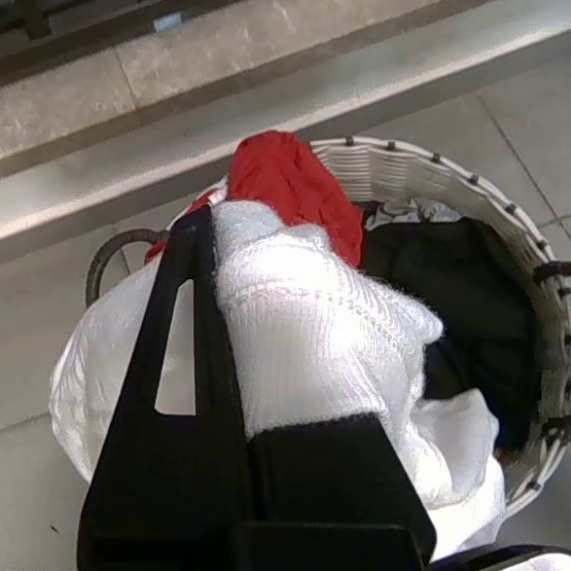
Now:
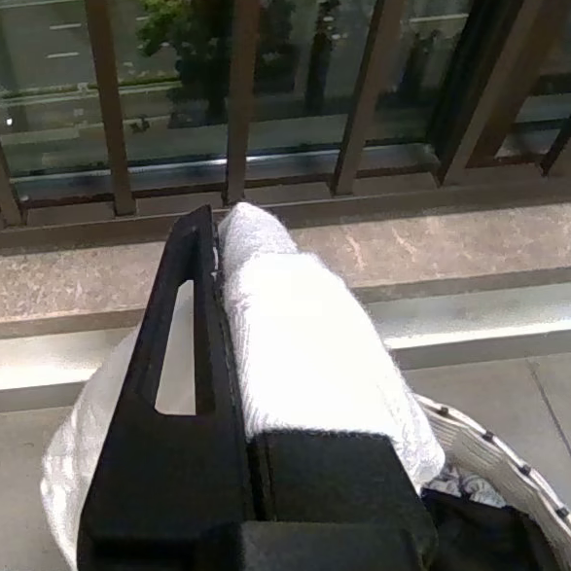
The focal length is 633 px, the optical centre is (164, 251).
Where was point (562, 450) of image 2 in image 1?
[517, 169]
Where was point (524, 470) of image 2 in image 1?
[473, 180]
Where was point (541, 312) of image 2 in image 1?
[482, 39]
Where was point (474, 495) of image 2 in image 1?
[432, 218]
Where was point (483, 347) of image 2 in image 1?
[432, 90]
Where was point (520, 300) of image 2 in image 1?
[459, 30]
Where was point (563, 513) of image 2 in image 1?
[511, 208]
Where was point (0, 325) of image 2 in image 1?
out of view
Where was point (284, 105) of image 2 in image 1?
out of view
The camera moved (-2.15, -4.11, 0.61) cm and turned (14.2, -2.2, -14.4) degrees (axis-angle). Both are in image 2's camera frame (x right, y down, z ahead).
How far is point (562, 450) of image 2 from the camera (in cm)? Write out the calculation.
Match in image 1: (517, 169)
Lens distortion: too large to triangulate
Estimated depth ≈ 87.3 cm
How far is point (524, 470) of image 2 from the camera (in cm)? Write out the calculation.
Match in image 1: (473, 180)
Lens distortion: too large to triangulate
Estimated depth ≈ 53.5 cm
